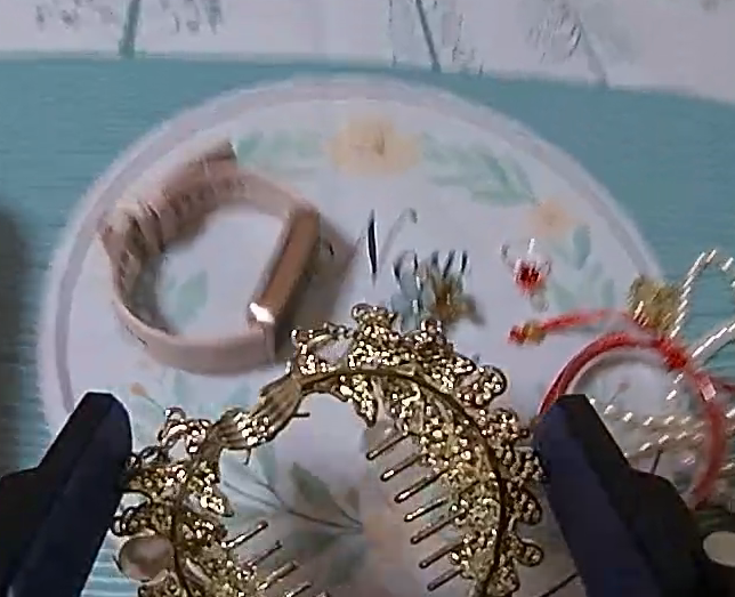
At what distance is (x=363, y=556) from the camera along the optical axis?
171 mm

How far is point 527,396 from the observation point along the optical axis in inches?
8.01

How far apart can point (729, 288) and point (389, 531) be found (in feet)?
0.515

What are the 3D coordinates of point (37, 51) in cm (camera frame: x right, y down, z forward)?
(-13.4, -9.8, 25.0)

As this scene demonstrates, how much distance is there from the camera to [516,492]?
0.385 ft

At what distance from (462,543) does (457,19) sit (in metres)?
0.253

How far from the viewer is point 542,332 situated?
217mm

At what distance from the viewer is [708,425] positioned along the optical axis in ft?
0.660

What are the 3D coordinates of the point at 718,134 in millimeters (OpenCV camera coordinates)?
(164, -72, 291)

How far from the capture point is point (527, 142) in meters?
0.263

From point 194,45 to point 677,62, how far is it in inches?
9.22

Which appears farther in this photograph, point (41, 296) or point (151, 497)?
point (41, 296)

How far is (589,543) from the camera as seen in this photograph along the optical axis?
0.298 ft

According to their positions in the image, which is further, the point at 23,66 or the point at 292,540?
the point at 23,66

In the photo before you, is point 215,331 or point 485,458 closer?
point 485,458

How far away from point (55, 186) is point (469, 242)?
0.459 feet

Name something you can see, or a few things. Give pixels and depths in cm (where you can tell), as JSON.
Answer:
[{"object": "small red ring", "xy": [527, 271]}, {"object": "pink smartwatch", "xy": [206, 265], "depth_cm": 21.1}, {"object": "red bangle", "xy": [639, 402]}, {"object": "gold hair comb", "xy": [342, 516], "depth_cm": 17.6}]

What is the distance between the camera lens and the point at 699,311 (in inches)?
9.11
